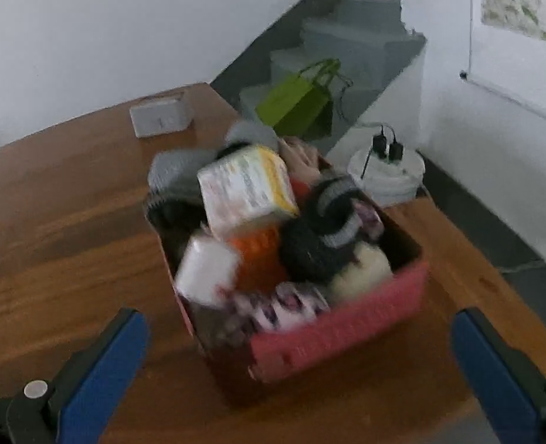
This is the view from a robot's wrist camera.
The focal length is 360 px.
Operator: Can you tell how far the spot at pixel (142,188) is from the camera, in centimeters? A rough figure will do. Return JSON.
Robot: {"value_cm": 49}
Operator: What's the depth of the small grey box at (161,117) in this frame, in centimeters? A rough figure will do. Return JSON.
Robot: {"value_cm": 63}
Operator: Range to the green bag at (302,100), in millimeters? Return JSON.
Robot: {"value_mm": 1290}
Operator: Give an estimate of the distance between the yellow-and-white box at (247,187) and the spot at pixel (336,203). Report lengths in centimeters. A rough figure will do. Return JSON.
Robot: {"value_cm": 6}
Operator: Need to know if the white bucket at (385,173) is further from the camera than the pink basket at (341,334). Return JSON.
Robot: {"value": true}
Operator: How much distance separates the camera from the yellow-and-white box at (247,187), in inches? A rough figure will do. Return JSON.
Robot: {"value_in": 9}
